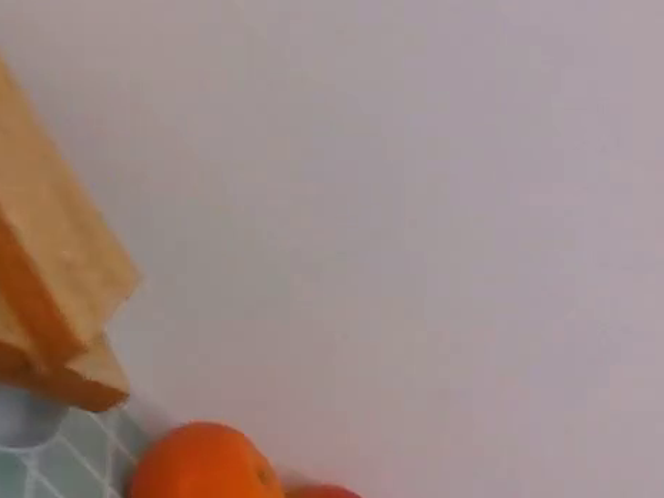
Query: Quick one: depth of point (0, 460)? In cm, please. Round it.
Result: 48 cm.
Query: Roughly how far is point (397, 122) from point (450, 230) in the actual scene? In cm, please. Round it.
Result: 6 cm.
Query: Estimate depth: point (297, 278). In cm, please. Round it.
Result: 60 cm.
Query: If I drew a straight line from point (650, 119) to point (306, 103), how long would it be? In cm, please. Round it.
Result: 15 cm.
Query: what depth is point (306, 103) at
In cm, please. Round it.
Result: 56 cm.
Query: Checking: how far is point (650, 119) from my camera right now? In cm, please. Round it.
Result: 59 cm.
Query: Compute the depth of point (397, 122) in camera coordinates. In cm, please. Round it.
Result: 57 cm.
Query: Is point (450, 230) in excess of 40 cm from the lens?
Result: Yes.
